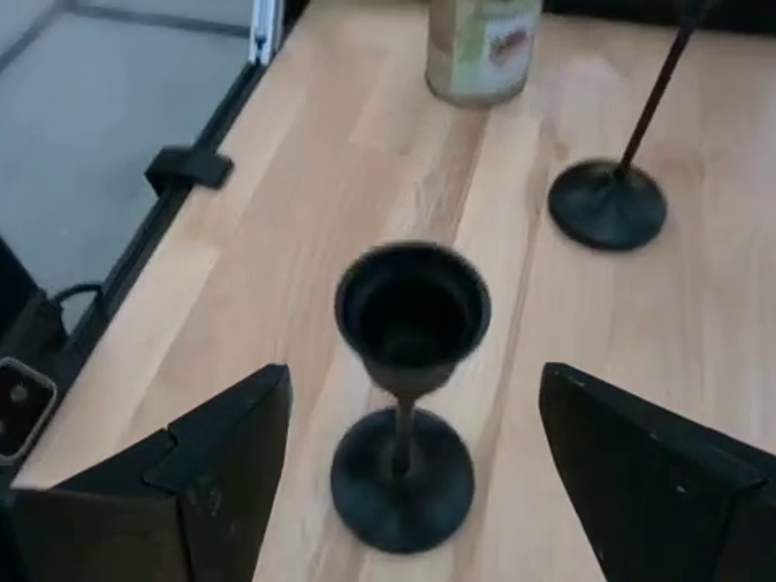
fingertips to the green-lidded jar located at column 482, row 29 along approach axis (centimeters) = 27.6
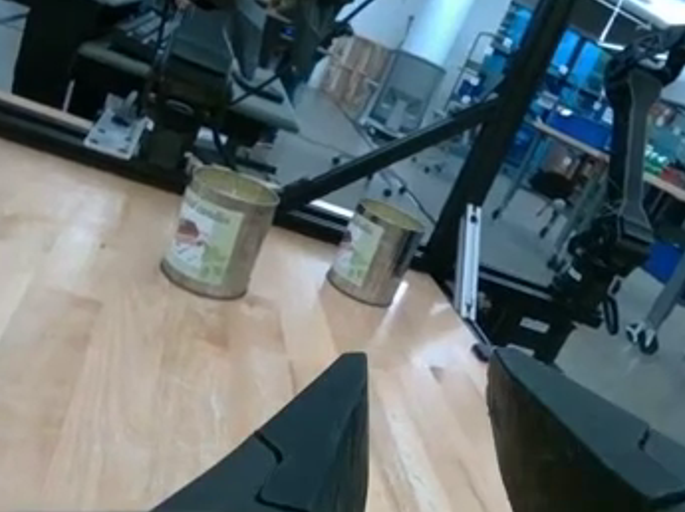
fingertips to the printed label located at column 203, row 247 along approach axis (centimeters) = 39.2
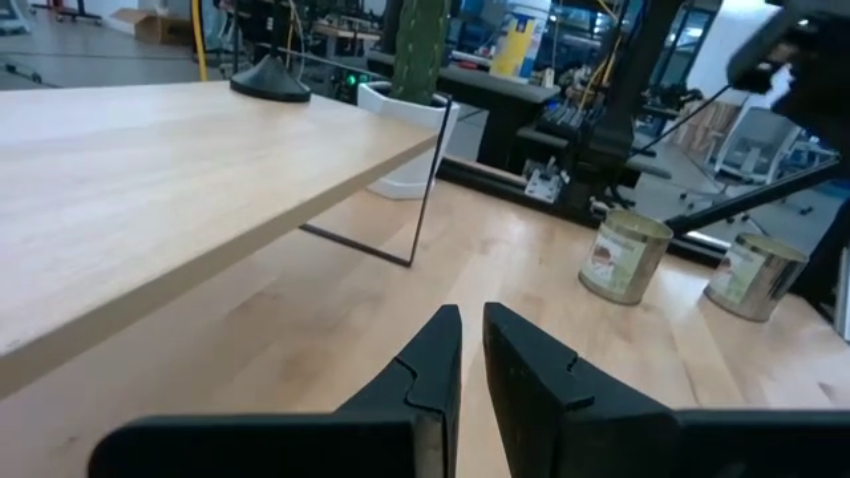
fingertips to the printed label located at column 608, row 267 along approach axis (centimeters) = 35.1
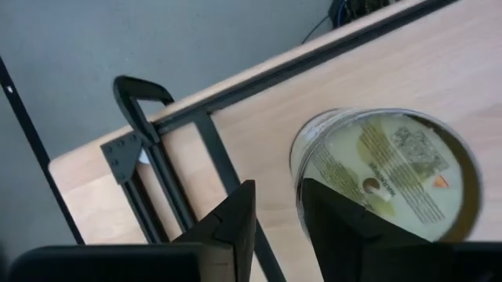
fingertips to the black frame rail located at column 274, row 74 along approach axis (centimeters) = 9.8
